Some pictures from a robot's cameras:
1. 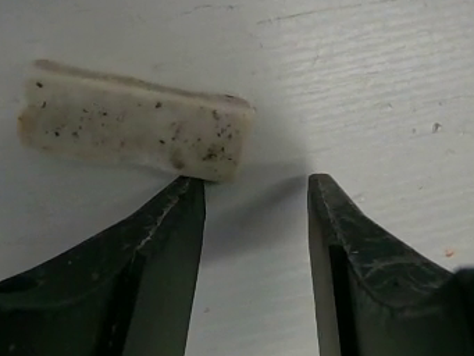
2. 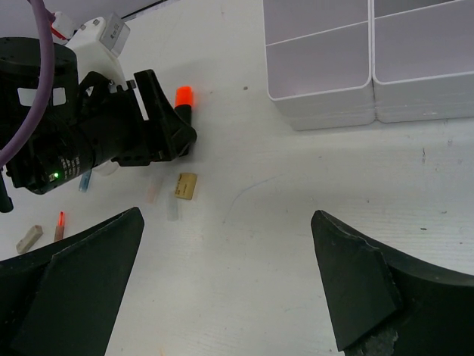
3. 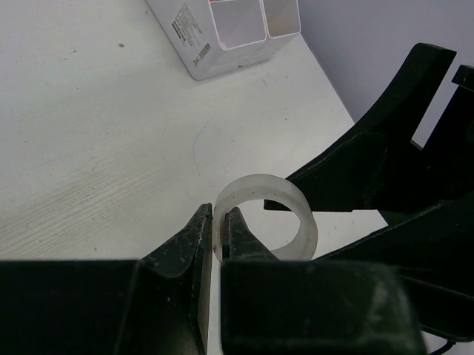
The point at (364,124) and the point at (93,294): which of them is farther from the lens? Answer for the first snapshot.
The point at (364,124)
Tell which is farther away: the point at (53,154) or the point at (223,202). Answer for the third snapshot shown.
The point at (53,154)
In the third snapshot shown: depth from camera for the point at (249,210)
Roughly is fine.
385 mm
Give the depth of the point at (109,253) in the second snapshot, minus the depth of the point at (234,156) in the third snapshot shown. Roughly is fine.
-284 mm
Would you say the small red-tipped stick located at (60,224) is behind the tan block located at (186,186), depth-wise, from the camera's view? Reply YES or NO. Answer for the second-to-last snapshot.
YES
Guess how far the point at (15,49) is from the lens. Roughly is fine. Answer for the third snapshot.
279 mm
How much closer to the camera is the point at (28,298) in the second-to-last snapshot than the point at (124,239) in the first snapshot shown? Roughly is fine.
29 mm
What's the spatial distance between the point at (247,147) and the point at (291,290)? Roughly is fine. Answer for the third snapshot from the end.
51 mm
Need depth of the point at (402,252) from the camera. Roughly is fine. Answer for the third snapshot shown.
110 mm
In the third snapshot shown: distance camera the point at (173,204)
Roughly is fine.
326 mm
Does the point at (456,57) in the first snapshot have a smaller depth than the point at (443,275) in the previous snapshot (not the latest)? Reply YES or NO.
NO
